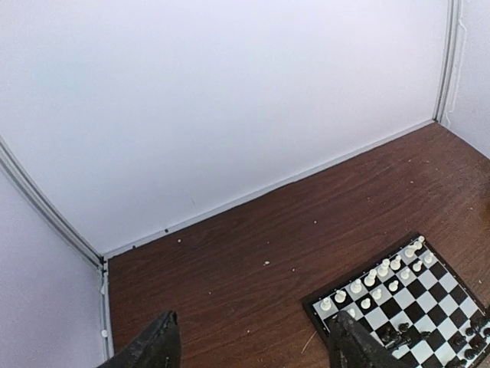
Question: In the direction the gripper is pointing, how far off is the small checkered board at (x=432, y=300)? Answer in millimetres. Answer in a sentence.
Answer: Moving straight along its axis, the tool tip reaches the level of the small checkered board after 179mm.

Question: Checking alignment with the small checkered board: does the arm go left or right? Answer in a sentence.
Answer: To center on the small checkered board, the arm must translate right.

